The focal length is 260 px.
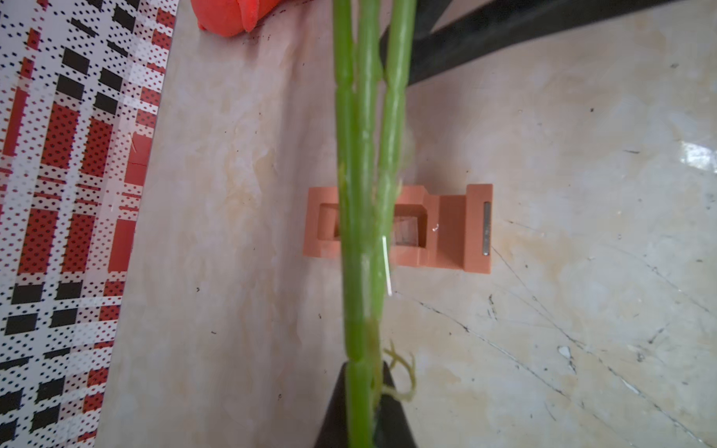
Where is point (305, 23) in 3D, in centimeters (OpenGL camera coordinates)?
(-5.4, 19.0, -26.8)

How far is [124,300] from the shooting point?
33.7 centimetres

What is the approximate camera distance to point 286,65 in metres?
0.272

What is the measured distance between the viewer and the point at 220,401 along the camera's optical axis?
25.7cm

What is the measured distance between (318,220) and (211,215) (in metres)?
0.183

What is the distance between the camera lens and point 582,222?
0.160m

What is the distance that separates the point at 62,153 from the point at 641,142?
1.767 feet

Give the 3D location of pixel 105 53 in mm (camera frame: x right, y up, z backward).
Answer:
(-320, 201, -340)

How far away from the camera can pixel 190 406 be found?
27.2 cm

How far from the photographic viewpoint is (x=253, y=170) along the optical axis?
274mm

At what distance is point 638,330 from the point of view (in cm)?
14.5

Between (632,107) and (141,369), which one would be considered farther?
(141,369)

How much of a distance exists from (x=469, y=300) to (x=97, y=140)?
18.27 inches

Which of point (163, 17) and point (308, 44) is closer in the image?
point (308, 44)

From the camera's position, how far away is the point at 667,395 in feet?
0.451

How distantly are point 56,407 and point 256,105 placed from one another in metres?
0.420

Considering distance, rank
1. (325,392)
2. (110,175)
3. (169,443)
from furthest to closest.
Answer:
(110,175) > (169,443) > (325,392)

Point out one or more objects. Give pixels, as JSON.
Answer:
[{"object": "bouquets", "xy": [365, 156]}]
